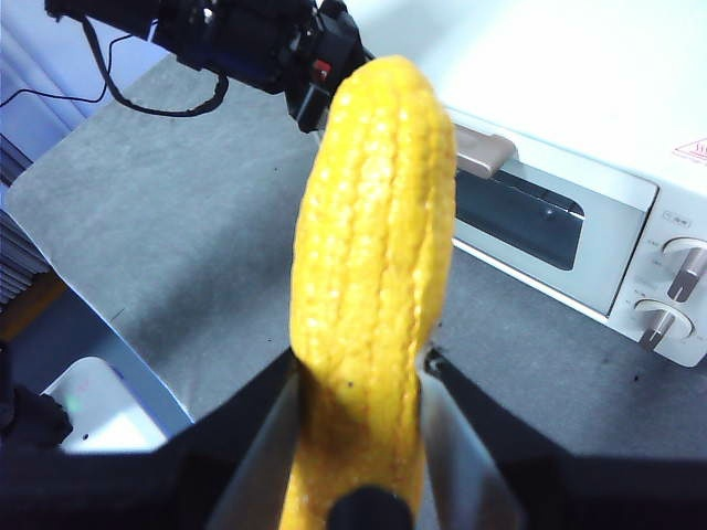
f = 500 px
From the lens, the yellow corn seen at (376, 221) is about 0.11 m away.
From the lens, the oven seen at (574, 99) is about 0.29 m away.
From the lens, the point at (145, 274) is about 0.57 m away.
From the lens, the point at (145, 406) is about 0.48 m away.
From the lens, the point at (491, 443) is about 0.08 m away.
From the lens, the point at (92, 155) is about 0.71 m away.
